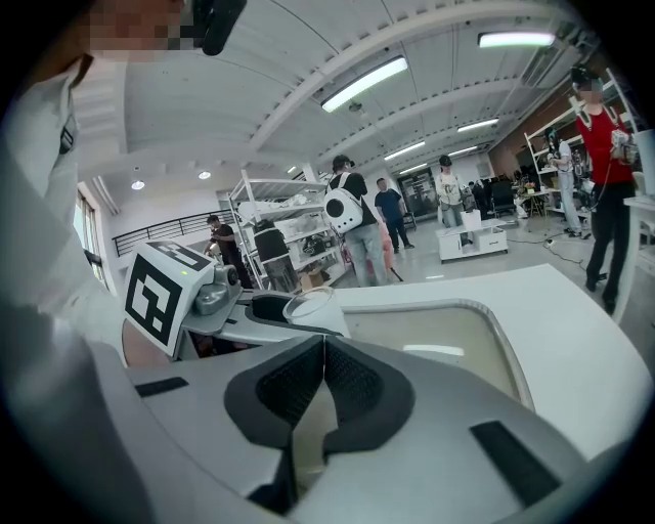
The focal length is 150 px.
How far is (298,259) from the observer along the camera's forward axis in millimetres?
2250

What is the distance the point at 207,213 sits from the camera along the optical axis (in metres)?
6.457

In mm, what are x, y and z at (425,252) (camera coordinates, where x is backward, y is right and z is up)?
(-2774, 1966, 153)

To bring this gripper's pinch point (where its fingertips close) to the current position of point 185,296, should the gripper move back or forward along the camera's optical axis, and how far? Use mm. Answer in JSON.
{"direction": "back", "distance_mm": 19}

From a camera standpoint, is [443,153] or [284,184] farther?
[443,153]

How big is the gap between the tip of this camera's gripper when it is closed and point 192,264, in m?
0.125

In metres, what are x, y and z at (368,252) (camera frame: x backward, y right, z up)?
(-1.706, 0.480, 0.087)

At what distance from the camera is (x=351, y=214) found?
1.470 meters

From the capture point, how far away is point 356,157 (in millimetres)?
4351

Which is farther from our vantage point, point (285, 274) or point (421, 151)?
point (421, 151)

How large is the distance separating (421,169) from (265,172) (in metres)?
6.689

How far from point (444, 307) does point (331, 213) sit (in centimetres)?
144.1

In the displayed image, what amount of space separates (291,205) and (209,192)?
710.9 cm

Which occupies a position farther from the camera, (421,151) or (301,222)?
(421,151)

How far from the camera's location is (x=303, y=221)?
2543 mm

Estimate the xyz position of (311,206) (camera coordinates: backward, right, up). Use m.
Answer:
(-2.560, -0.251, 0.920)

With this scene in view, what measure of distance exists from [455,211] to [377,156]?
12.213 feet

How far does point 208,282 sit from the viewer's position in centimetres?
12.6

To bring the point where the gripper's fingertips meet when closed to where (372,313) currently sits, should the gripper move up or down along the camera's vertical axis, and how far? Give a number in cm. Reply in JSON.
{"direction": "down", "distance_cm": 4.2}

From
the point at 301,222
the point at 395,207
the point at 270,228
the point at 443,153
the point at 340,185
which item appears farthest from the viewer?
the point at 443,153

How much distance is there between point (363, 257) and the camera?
178.1 centimetres

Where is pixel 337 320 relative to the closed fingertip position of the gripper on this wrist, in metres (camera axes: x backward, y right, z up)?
(-0.036, 0.017, -0.005)

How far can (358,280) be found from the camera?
1.854 metres

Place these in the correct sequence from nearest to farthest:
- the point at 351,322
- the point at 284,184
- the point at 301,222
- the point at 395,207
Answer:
the point at 351,322 → the point at 284,184 → the point at 301,222 → the point at 395,207

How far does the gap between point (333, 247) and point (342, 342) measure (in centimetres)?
304.9

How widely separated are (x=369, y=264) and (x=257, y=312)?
5.983 ft

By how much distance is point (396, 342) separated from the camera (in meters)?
0.176
